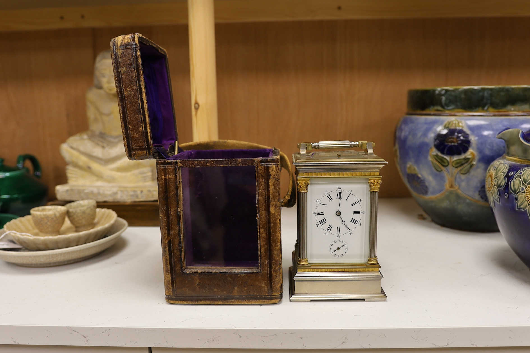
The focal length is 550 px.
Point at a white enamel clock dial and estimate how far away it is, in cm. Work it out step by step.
Location: (337, 220)
Endpoints: (336, 261), (340, 178)
Apparent span = sqrt((340 - 336)^2 + (261 - 178)^2) = 83 px
Physical span ≈ 9.4 cm
Depth = focal length * physical span / apparent span = 550 * 9.4 / 83 = 62.3 cm
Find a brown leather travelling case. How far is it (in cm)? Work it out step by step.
Location: (202, 190)
Endpoints: (123, 36), (261, 302)
Apparent span = sqrt((261 - 123)^2 + (302 - 36)^2) = 300 px
Physical span ≈ 33.5 cm
Depth = focal length * physical span / apparent span = 550 * 33.5 / 300 = 61.4 cm
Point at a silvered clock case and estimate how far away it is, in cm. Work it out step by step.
Location: (343, 222)
Endpoints: (334, 298), (340, 141)
Apparent span = sqrt((340 - 334)^2 + (298 - 141)^2) = 157 px
Physical span ≈ 17.7 cm
Depth = focal length * physical span / apparent span = 550 * 17.7 / 157 = 62.0 cm
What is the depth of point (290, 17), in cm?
97.2
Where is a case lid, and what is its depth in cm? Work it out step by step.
Location: (144, 97)
Endpoints: (132, 34), (154, 158)
Apparent span = sqrt((154 - 132)^2 + (158 - 34)^2) = 126 px
Physical span ≈ 13.7 cm
Depth = focal length * physical span / apparent span = 550 * 13.7 / 126 = 59.8 cm
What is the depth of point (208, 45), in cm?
79.9
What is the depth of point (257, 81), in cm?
101.6
